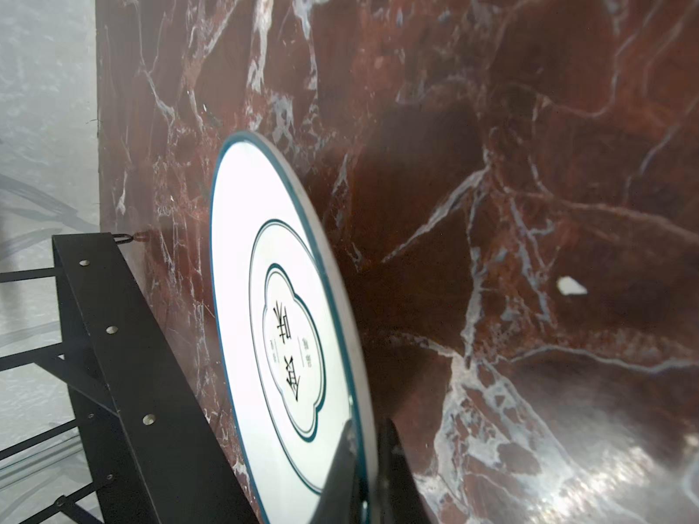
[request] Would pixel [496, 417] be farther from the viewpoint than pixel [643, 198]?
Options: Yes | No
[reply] Yes
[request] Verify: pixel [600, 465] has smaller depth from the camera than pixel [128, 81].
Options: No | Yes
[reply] Yes
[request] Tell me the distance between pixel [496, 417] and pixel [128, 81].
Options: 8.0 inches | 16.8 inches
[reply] 16.8 inches
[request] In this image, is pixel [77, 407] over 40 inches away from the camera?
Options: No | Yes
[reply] No
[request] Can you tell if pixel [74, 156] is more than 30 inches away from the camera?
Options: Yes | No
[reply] No
